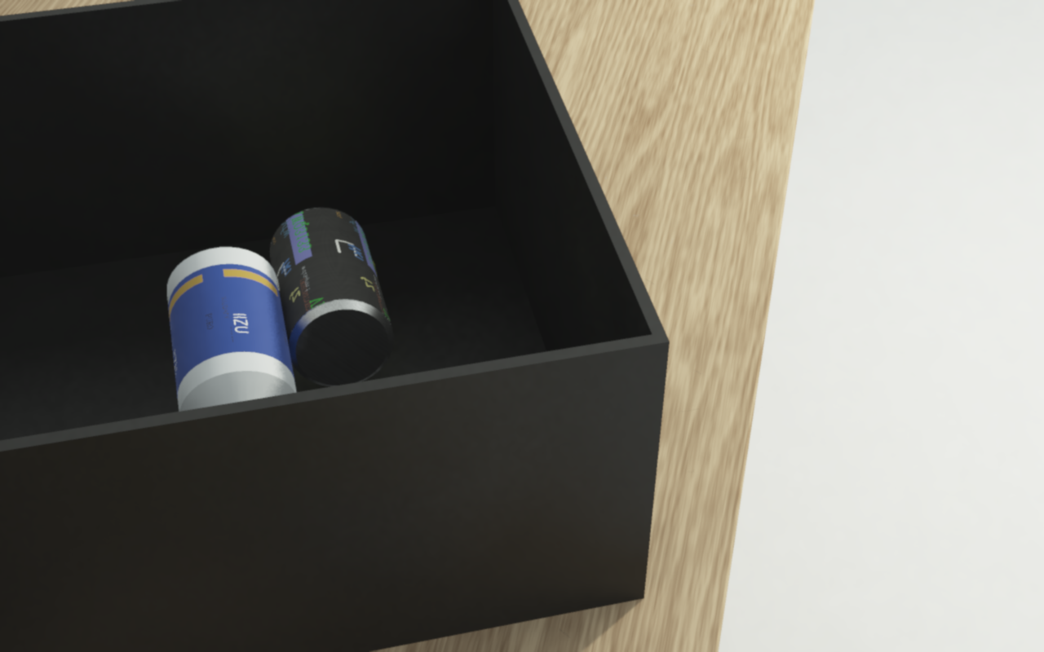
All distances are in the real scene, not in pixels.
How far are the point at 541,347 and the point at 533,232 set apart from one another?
86mm

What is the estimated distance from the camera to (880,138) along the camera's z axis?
8.390 feet

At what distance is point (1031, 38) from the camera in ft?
9.155

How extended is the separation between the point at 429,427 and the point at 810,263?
1.649 m

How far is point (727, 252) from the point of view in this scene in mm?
1138

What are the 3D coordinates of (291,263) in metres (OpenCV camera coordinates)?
(-0.148, -0.040, 0.940)

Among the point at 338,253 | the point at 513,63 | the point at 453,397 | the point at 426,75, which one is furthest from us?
the point at 426,75

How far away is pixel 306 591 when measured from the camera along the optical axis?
81.8 centimetres

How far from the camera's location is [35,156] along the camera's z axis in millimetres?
1045

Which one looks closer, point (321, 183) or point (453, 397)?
point (453, 397)

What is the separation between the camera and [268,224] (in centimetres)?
113.4

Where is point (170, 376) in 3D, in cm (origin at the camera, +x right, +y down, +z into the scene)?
(-24.9, 3.6, 103.4)

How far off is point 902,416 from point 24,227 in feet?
4.459

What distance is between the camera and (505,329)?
3.509 ft

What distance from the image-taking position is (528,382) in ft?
2.444

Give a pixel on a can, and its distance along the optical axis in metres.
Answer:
(330, 298), 0.893 metres

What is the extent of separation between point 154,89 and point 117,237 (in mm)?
136
